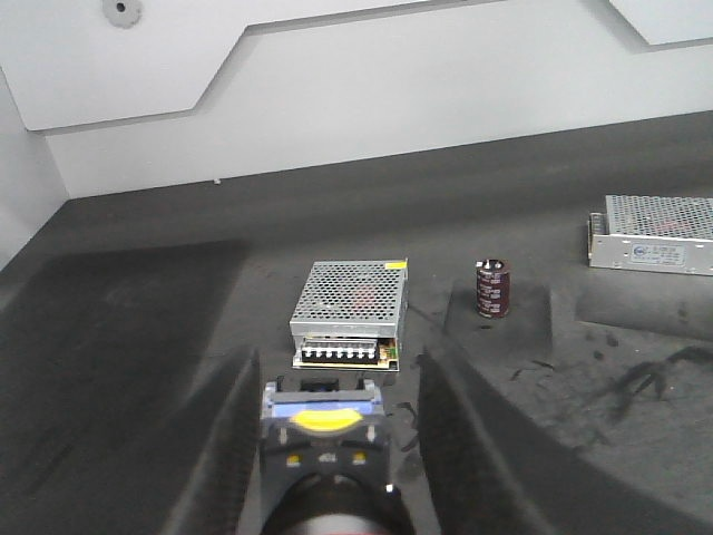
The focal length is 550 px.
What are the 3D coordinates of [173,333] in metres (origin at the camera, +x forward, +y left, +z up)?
(0.567, 0.173, -0.092)

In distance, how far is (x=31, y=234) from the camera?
82.7cm

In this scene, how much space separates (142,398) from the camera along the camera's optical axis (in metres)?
0.489

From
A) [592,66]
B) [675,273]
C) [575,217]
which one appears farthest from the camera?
[592,66]

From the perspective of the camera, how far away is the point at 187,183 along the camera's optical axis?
0.949 meters

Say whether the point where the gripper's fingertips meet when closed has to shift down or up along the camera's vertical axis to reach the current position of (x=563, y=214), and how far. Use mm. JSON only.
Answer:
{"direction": "up", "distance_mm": 67}

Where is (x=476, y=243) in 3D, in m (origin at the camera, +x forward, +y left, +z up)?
(0.654, -0.158, 0.001)

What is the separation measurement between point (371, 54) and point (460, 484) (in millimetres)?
862

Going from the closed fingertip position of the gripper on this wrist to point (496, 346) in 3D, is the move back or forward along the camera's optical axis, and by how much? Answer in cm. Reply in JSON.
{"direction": "forward", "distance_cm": 37.1}

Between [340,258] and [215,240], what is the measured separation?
0.621ft

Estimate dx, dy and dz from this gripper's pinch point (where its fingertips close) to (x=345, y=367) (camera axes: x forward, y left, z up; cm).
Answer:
(35.7, -0.2, -7.7)

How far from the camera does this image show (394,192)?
2.671 feet

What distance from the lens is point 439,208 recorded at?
746mm

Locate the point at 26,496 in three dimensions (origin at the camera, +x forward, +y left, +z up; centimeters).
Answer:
(41.2, 23.4, -18.7)

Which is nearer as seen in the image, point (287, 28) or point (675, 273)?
point (675, 273)

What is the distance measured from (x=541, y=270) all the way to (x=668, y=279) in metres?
0.117

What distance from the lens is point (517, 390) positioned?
0.442 metres

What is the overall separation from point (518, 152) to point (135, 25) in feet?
2.003

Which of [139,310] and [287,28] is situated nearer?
[139,310]

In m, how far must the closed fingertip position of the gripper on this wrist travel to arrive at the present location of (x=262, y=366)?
0.401

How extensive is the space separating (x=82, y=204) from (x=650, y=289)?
0.829 m

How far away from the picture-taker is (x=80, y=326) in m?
0.604

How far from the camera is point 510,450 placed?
77mm

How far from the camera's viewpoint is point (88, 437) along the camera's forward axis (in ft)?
1.496

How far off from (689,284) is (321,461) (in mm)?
543

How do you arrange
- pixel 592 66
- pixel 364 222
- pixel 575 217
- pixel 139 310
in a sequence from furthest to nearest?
1. pixel 592 66
2. pixel 364 222
3. pixel 575 217
4. pixel 139 310

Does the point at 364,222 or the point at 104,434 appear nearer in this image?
the point at 104,434
